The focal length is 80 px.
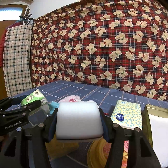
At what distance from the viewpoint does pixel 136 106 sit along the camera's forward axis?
8.34 inches

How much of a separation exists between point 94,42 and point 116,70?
0.739 feet

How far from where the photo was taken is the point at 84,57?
0.513 metres

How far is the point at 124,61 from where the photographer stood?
410 millimetres

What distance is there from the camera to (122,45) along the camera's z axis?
38.1 cm

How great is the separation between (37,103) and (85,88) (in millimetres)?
386

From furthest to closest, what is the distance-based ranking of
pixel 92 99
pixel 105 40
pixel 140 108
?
pixel 105 40
pixel 92 99
pixel 140 108

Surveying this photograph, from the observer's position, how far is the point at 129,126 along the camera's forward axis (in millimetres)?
138

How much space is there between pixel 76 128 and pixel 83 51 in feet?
1.639

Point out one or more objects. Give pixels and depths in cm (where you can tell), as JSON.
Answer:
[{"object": "white rectangular foam sponge block", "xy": [79, 119], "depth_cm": 8.8}, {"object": "open gold metal tin", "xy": [163, 132]}, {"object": "blue checked tablecloth", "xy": [87, 90], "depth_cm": 47.4}, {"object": "green plastic-wrapped tissue pack", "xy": [34, 98], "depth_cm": 16.3}]

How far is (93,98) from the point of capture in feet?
1.232

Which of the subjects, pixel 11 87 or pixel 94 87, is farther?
pixel 11 87

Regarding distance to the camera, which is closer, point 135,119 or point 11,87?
point 135,119

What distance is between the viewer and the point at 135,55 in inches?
14.47

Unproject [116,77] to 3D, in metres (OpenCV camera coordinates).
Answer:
(0.203, -0.040, 0.465)

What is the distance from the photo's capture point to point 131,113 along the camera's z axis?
0.179 metres

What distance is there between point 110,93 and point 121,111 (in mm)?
251

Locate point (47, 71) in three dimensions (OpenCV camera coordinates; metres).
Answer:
(-0.377, -0.134, 0.771)
